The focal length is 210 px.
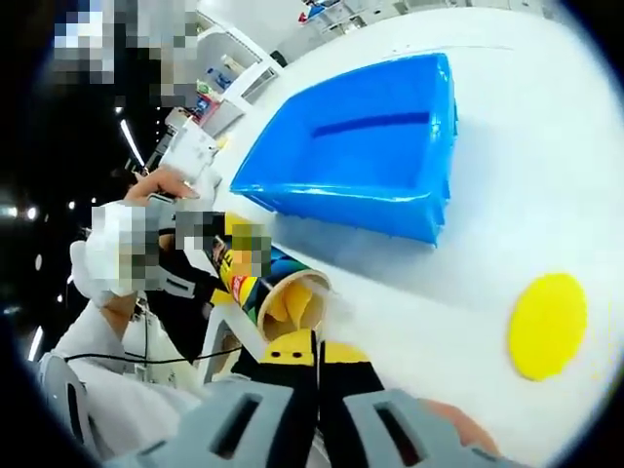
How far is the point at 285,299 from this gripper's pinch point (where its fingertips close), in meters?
0.05

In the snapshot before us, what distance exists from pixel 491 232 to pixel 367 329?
0.389 ft

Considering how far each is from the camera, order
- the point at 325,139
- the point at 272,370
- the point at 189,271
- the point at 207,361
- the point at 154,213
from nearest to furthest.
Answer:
1. the point at 272,370
2. the point at 154,213
3. the point at 189,271
4. the point at 325,139
5. the point at 207,361

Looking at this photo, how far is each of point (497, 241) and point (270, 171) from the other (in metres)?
0.25

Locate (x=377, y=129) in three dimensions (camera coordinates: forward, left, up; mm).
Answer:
(216, -66, 126)

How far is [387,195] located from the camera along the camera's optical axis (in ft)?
0.29

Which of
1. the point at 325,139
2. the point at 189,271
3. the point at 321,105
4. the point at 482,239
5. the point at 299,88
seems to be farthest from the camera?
the point at 299,88

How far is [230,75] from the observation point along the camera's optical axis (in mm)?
854

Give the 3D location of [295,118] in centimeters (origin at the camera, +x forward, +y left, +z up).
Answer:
(26.0, 3.8, 16.7)

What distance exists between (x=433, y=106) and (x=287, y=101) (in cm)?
22.5

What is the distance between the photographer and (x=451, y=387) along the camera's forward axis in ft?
0.28

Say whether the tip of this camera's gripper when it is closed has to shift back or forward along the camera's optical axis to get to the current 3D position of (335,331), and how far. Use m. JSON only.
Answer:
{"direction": "forward", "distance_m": 0.029}

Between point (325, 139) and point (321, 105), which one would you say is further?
point (325, 139)

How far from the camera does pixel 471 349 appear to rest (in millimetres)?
90

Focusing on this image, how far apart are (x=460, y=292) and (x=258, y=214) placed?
0.28m

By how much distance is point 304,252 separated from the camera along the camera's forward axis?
8.46 inches

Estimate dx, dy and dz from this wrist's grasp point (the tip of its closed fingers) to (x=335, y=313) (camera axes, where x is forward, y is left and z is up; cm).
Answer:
(3.7, 0.0, -1.2)

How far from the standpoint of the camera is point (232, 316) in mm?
252

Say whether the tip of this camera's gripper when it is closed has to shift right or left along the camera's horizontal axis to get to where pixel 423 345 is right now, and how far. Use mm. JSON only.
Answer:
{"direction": "right", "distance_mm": 58}

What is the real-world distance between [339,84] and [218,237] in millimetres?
219

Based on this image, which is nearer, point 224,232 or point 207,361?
point 224,232

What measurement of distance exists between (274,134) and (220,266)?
18.0cm

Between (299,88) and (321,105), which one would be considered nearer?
(321,105)

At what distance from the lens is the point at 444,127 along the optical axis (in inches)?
3.25

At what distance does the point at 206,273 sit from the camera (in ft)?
0.66

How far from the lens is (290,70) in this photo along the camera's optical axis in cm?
76.4

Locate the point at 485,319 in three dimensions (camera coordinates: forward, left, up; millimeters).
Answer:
(93, -105, -55)
